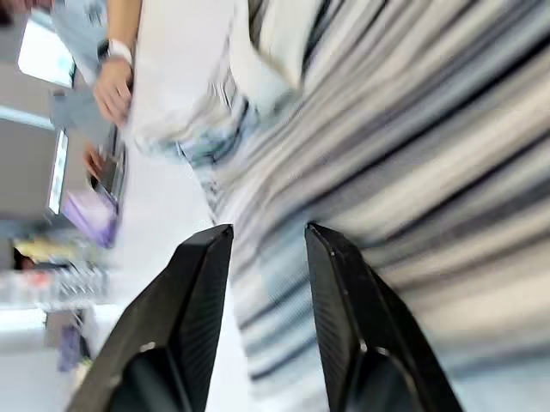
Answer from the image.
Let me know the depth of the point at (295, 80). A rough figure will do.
12 centimetres from the camera.
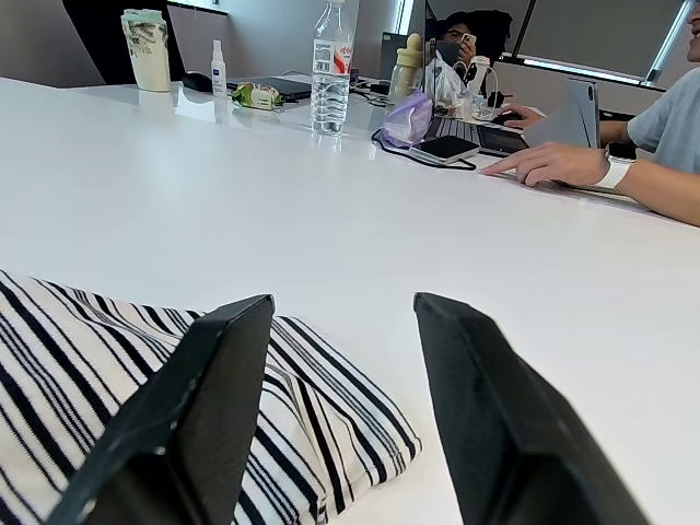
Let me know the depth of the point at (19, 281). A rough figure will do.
20 centimetres from the camera.
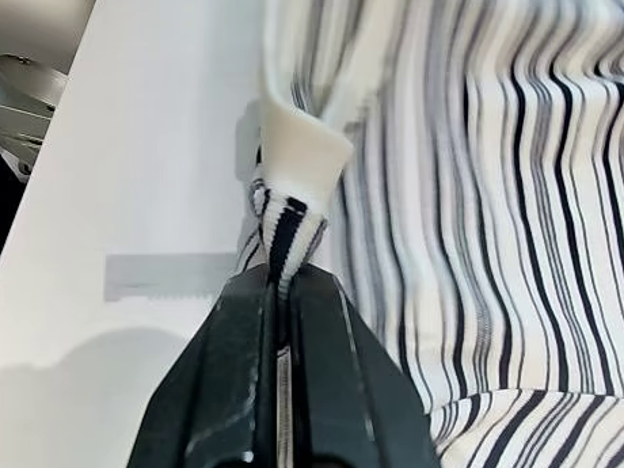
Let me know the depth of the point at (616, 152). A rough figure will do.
16 centimetres from the camera.
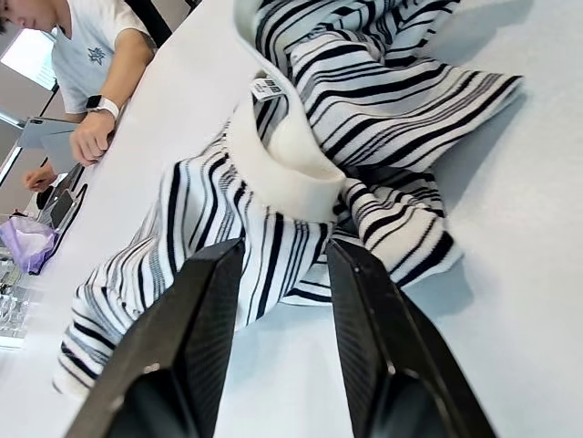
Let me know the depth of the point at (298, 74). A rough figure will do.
15 centimetres from the camera.
